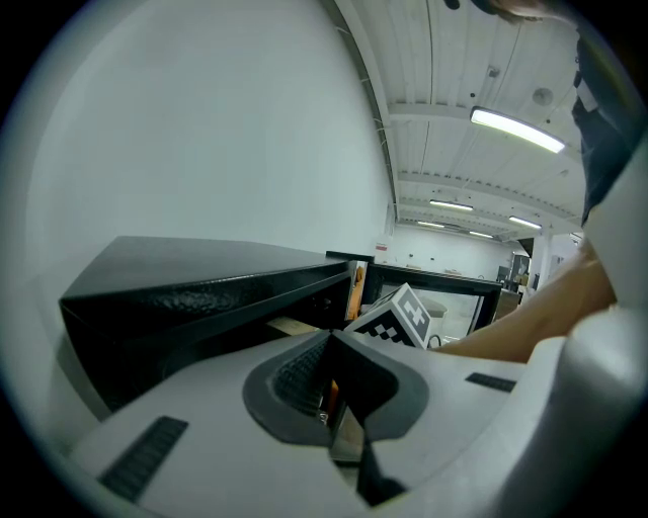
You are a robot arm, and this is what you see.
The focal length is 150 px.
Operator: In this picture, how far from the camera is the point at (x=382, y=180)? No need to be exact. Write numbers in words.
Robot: two hundred forty centimetres
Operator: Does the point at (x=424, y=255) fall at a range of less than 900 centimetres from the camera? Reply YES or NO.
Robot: YES
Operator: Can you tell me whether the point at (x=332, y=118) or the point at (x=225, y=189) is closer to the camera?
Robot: the point at (x=225, y=189)
